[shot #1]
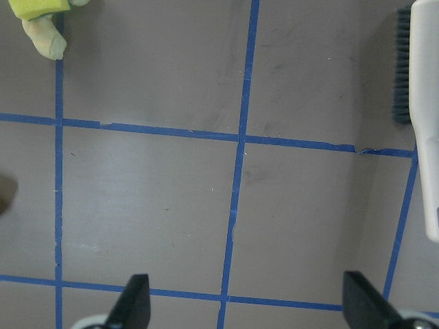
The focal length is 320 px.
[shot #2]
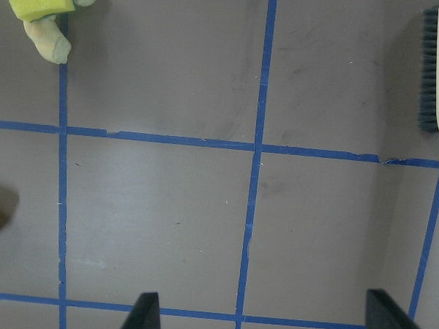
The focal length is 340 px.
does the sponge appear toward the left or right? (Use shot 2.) left
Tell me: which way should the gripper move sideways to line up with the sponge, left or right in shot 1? left
